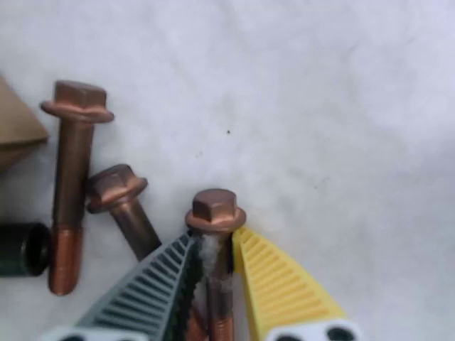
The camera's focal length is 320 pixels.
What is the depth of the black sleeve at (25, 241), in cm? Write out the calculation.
Actual size ~ 1.8 cm
Edges: (25, 223), (25, 275)
Apparent size = 275 - 223 = 52 px
Depth = focal length * actual size / apparent size = 320 * 1.8 / 52 = 11.1 cm
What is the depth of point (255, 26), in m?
0.112
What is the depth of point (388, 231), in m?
0.132
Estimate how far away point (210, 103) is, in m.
0.117
